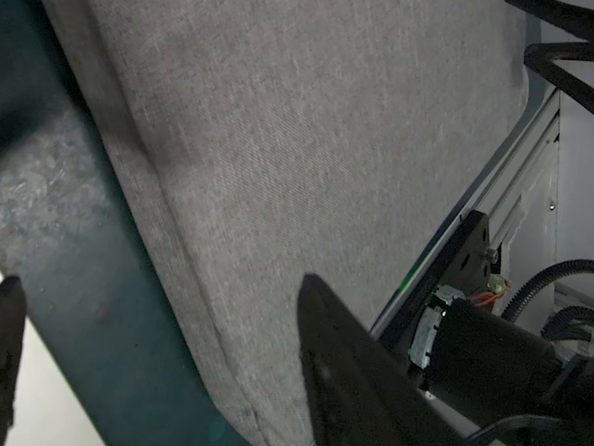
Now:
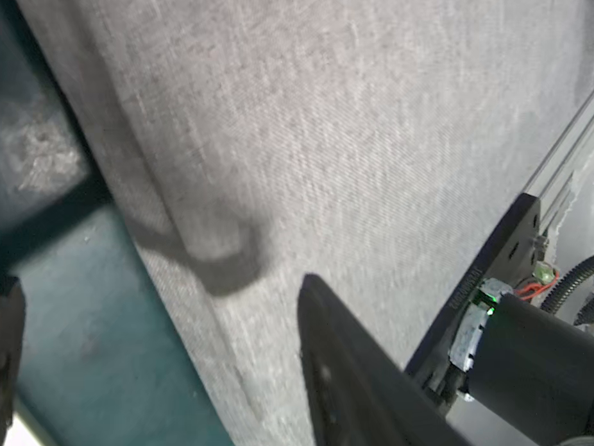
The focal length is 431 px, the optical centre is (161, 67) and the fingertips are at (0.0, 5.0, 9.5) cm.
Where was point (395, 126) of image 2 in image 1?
[332, 136]
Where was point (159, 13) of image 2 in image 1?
[159, 52]
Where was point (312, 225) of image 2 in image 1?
[270, 210]
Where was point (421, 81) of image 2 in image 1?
[351, 102]
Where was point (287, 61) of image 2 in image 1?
[246, 85]
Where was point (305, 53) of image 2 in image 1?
[259, 80]
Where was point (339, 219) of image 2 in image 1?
[291, 206]
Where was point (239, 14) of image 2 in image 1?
[212, 52]
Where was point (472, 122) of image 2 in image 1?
[399, 137]
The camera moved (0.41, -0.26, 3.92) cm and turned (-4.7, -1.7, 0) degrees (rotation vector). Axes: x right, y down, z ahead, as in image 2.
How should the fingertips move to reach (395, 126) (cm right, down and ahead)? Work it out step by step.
Match in image 1: (332, 136)
Lens distortion: small
Corrected for the turn = (332, 136) rotated by (4.7, 1.7, 0) degrees = (345, 101)
Disparity in x = 345 − 395 = -50 px
Pixels from centre = 345 − 161 = 184 px
Depth = (focal length × move right − pixels from centre × move ahead) ÷ disparity = (431 × 0.41 − 184 × 3.92) ÷ (-50) = (176.71 − 721.28) ÷ (-50) = -544.57 ÷ (-50) = 10.9 cm
Right of the camera = (x − centre x) × depth ÷ focal length = (395 − 161) × 10.9 ÷ 431 = 5.9 cm
Down from the camera = (y − centre y) × depth ÷ focal length = (126 − 67) × 10.9 ÷ 431 = 1.5 cm
From the fingertips = (right, down, depth) − fingertips = (5.9, 1.5, 10.9) − (0.0, 5.0, 9.5) = (5.9, -3.5, 1.4) cm
Is that point where the fingertips would close? no
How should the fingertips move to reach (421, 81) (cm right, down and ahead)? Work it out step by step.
Match in image 1: (351, 102)
Lens distortion: small
Corrected for the turn = (351, 102) rotated by (4.7, 1.7, 0) degrees = (366, 67)
Disparity in x = 366 − 421 = -55 px
Pixels from centre = 366 − 161 = 205 px
Depth = (focal length × move right − pixels from centre × move ahead) ÷ disparity = (431 × 0.41 − 205 × 3.92) ÷ (-55) = (176.71 − 803.6) ÷ (-55) = -626.89 ÷ (-55) = 11.4 cm
Right of the camera = (x − centre x) × depth ÷ focal length = (421 − 161) × 11.4 ÷ 431 = 6.9 cm
Down from the camera = (y − centre y) × depth ÷ focal length = (81 − 67) × 11.4 ÷ 431 = 0.4 cm
From the fingertips = (right, down, depth) − fingertips = (6.9, 0.4, 11.4) − (0.0, 5.0, 9.5) = (6.9, -4.6, 1.9) cm
Is that point where the fingertips would close? no
